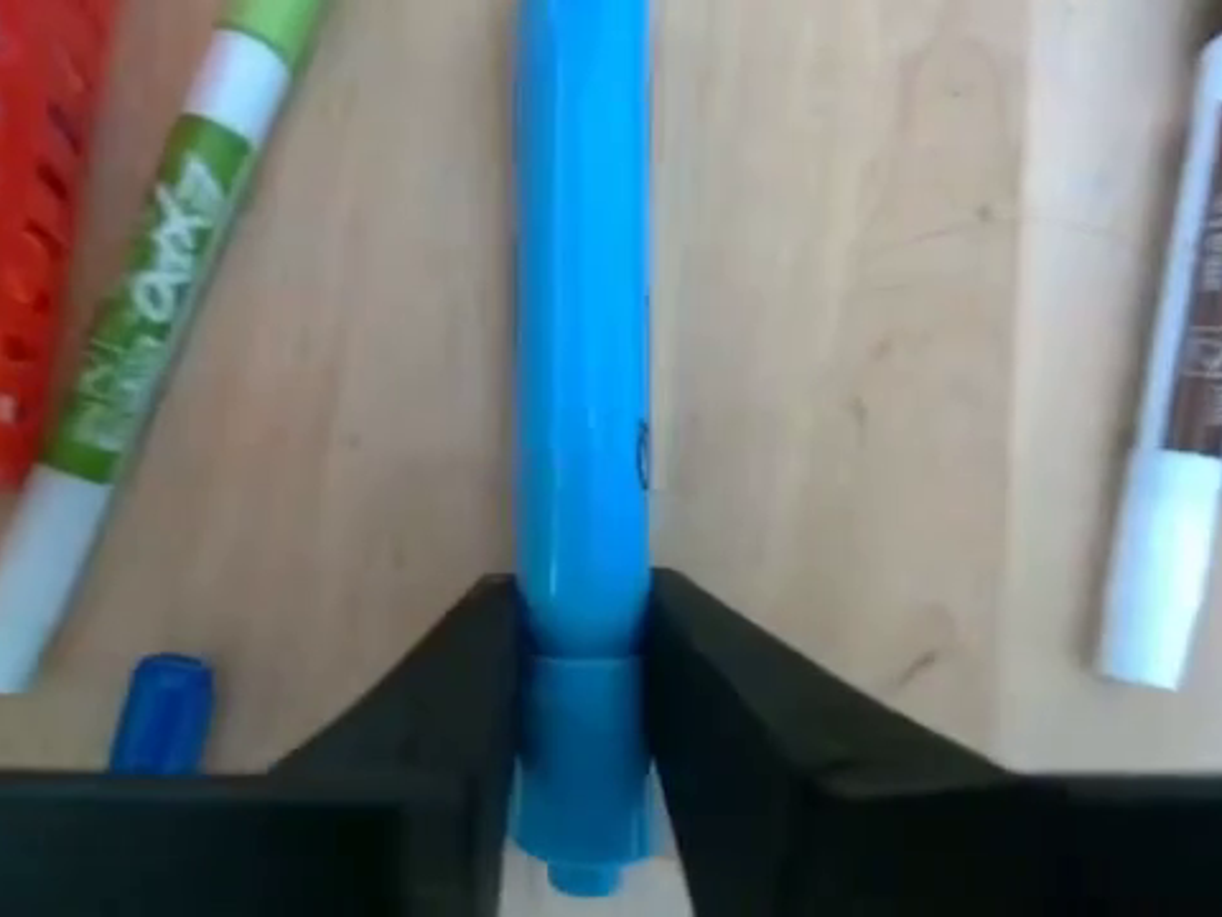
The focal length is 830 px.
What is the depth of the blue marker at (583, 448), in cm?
9.7
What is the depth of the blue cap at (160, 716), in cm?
9.3
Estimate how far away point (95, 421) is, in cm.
10.0
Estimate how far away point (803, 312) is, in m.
0.11
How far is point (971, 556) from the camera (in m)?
0.11
